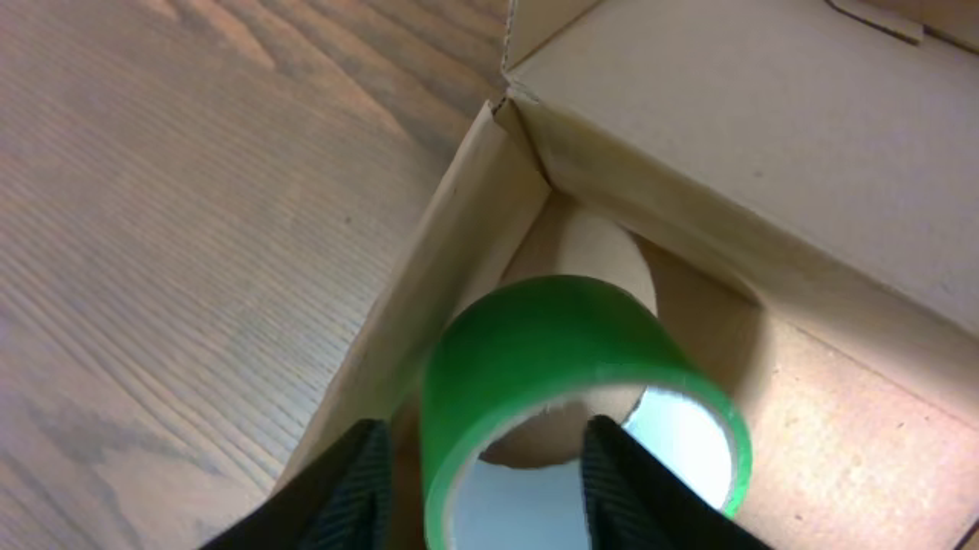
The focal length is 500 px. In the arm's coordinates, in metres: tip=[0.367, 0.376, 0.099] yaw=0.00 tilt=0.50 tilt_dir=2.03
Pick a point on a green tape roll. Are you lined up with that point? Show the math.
Green tape roll: pixel (556, 336)
Where the gripper would land: (499, 432)
Gap right in the image ≈ 0.010 m
Gap up in the image ≈ 0.020 m
Image right, in the arm's axes = (cos(yaw), sin(yaw)) = (cos(0.00), sin(0.00)) = (1.000, 0.000)
Image up, in the arm's axes = (-sin(yaw), cos(yaw)) = (0.000, 1.000)
Move = gap right · image right + gap up · image up = 0.010 · (1.000, 0.000) + 0.020 · (0.000, 1.000) = (0.010, 0.020) m
New position = tip + move = (0.367, 0.376) + (0.010, 0.020) = (0.377, 0.396) m
Length of the move = √(0.010² + 0.020²) = 0.022 m
Lined up (within 0.02 m)? 0.022 ≥ 0.02, so no
